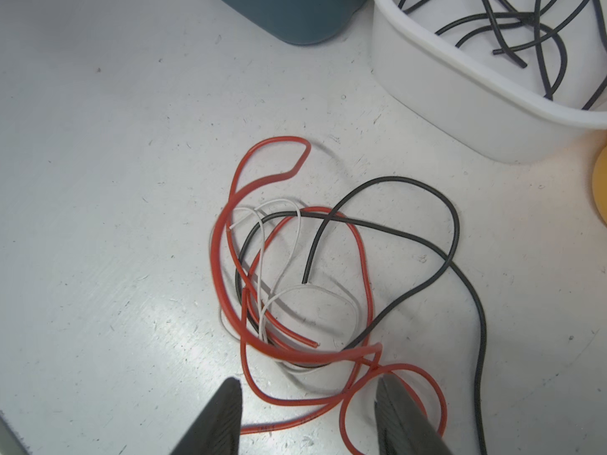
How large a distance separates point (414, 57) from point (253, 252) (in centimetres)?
15.2

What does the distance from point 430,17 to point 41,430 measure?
387 millimetres

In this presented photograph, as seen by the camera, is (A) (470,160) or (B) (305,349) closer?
(B) (305,349)

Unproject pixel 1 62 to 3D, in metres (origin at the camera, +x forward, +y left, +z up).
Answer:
(0.248, 0.273, 0.139)

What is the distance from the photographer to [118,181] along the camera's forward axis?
0.211 m

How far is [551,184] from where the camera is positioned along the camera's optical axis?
7.43 inches

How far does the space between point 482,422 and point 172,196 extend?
0.766 ft

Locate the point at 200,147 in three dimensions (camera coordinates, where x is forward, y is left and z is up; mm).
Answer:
(212, 78, 57)

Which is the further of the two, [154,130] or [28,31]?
[28,31]

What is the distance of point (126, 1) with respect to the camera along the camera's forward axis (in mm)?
253

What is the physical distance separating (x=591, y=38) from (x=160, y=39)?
13.18 inches

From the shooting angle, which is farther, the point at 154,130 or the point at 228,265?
the point at 154,130

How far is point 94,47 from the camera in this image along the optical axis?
243mm

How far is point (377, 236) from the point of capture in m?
0.190

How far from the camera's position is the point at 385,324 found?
0.177m

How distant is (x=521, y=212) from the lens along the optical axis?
186 millimetres

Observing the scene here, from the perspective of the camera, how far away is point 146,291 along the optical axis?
0.189m

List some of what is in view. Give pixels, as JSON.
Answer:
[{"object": "black cable", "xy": [457, 225]}, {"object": "white cable", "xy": [280, 201]}, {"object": "red cable", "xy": [277, 143]}]
